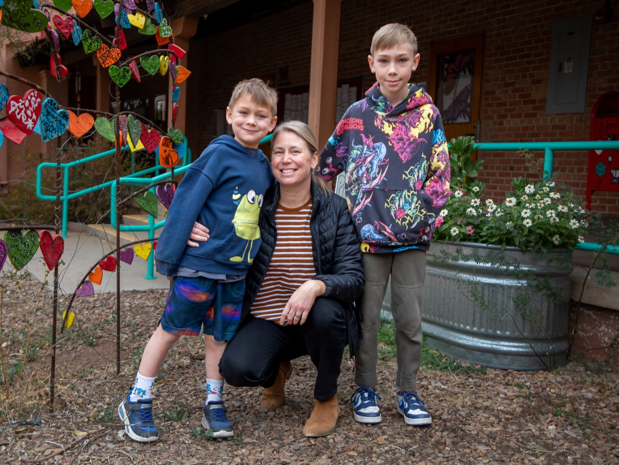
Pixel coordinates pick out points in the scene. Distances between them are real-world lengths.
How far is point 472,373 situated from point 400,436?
90 centimetres

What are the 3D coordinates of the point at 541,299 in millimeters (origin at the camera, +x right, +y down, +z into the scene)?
(1236, 355, 3063)

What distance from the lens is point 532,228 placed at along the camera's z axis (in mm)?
2988

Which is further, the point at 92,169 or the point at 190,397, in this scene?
the point at 92,169

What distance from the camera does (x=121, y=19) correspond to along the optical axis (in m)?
2.67

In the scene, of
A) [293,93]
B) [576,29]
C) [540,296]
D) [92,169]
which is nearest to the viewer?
[540,296]

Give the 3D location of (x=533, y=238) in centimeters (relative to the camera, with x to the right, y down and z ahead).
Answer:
(116, 3, 299)

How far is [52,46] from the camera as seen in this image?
2246 millimetres

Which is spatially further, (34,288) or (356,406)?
(34,288)

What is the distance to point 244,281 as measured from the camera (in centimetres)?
227

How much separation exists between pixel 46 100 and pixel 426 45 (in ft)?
20.3

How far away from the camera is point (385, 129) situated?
7.70 feet

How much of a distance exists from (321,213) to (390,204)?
0.28 meters

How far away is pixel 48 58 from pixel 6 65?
970 mm

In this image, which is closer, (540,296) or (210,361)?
(210,361)

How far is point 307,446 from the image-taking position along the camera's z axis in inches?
87.3

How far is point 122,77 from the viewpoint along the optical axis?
267 cm

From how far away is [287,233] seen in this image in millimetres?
2304

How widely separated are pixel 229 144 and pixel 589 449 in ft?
6.10

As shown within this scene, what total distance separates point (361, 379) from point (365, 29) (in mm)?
7022

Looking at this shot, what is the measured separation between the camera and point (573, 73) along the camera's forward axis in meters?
5.95

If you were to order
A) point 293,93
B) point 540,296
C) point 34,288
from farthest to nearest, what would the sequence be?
point 293,93 → point 34,288 → point 540,296

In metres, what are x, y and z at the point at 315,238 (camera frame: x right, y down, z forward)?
(0.03, 0.02, 2.28)
